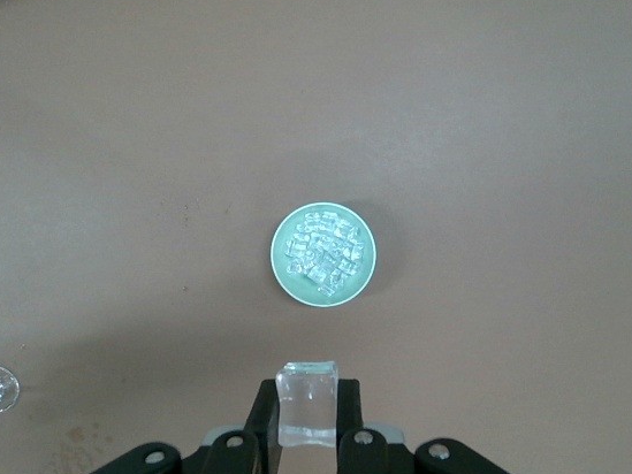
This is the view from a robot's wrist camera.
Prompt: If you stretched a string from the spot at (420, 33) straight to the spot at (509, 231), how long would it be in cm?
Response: 29.4

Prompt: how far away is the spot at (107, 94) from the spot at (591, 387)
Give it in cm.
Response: 79.3

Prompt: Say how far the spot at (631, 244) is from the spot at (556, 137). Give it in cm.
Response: 18.2

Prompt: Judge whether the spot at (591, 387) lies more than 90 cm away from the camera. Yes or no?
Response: no

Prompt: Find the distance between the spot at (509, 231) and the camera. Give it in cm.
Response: 60.0

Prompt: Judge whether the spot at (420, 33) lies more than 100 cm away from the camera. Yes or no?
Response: no

